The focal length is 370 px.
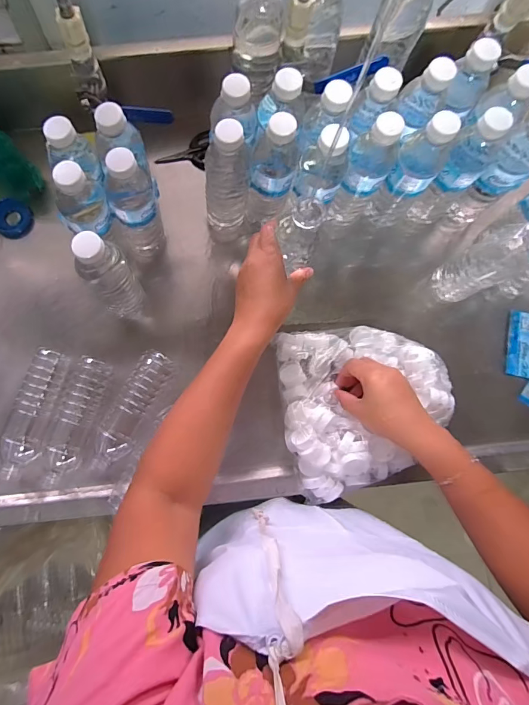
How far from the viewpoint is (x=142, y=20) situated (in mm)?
556

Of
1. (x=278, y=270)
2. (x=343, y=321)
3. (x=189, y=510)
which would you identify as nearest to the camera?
(x=189, y=510)

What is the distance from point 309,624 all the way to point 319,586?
0.049 meters

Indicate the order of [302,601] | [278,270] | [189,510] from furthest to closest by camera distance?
1. [278,270]
2. [189,510]
3. [302,601]

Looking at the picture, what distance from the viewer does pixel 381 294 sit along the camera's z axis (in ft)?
2.079

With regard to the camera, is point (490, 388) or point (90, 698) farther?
point (490, 388)

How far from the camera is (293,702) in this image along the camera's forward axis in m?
0.184

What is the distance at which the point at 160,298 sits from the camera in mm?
590

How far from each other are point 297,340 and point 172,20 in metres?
0.516

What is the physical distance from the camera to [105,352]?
519 mm

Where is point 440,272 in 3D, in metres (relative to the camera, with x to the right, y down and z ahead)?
(0.239, -0.110, 0.568)

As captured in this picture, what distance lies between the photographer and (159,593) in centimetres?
23.8

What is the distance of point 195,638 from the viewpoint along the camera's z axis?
225 millimetres

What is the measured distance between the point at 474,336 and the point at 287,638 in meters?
0.520

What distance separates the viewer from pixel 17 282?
533mm

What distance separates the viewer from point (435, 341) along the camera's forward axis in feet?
1.958

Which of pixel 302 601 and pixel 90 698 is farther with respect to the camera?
pixel 302 601

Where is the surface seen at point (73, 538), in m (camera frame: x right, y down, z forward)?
(-0.336, 0.326, 0.601)

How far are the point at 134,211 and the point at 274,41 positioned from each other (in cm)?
26.6

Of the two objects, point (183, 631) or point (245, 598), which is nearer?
point (183, 631)

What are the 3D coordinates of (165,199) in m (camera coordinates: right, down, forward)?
(-0.168, -0.252, 0.610)

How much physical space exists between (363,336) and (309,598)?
365 millimetres

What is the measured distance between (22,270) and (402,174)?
0.699 meters
